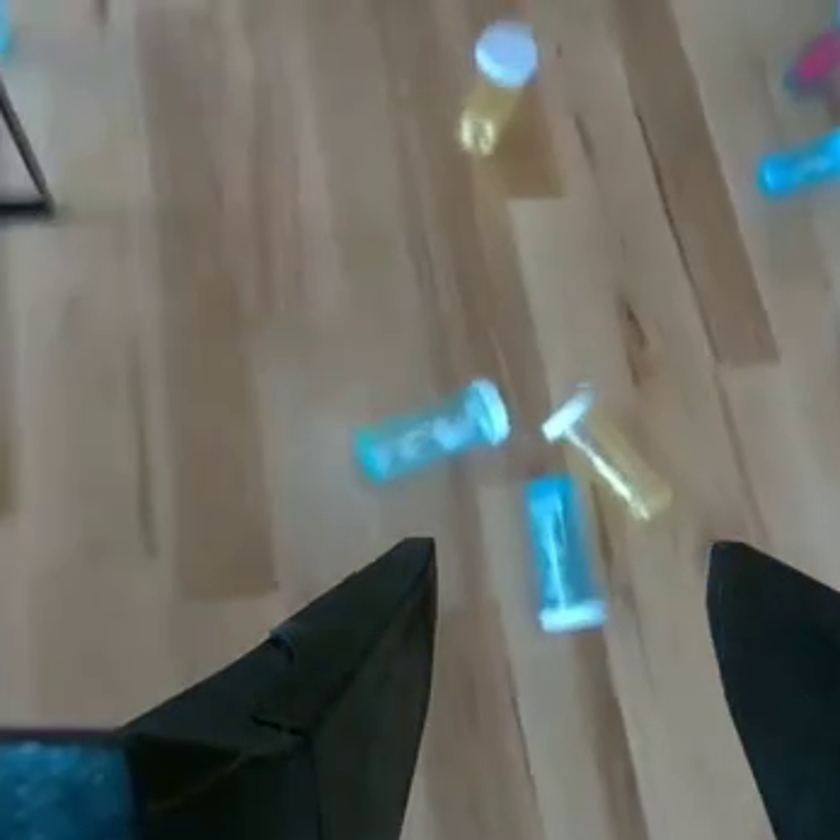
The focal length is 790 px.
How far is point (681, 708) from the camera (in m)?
0.347
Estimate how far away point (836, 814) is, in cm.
7.5
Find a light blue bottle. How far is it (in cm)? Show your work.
Pixel: (400, 446)
Edge pixels: (362, 465), (505, 404)
Size in pixels = √((505 − 362)² + (465 − 404)²) = 155 px
Actual size ≈ 6.6 cm
Distance = focal length × actual size ÷ size in pixels = 790 × 6.6 ÷ 155 = 33.6 cm
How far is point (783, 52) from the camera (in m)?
0.483
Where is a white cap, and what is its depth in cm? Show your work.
Pixel: (507, 47)
Edge pixels: (475, 55), (536, 55)
Size in pixels = 536 − 475 = 61 px
Actual size ≈ 2.7 cm
Distance = focal length × actual size ÷ size in pixels = 790 × 2.7 ÷ 61 = 35.0 cm
